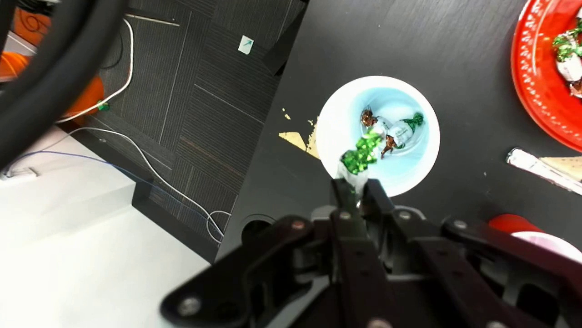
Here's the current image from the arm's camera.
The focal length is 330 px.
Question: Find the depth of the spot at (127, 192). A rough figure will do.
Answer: 155 cm or so.

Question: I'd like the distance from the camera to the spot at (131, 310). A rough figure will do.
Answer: It's roughly 115 cm from the lens.

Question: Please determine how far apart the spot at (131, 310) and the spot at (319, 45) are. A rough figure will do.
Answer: Straight line: 116 cm.

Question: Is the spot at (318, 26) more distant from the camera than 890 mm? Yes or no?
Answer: no

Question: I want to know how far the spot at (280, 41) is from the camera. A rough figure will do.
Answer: About 115 cm.

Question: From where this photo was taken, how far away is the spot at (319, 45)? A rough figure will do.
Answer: Its depth is about 38 cm.

